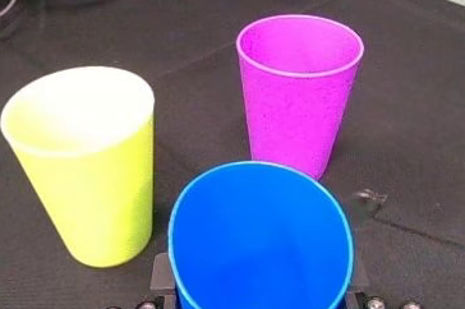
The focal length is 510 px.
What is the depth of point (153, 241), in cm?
26.0
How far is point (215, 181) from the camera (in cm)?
17.4
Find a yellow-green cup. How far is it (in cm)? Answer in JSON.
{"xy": [79, 125], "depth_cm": 24.2}
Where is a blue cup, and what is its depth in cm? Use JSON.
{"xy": [261, 240], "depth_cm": 18.8}
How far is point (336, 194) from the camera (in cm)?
28.3
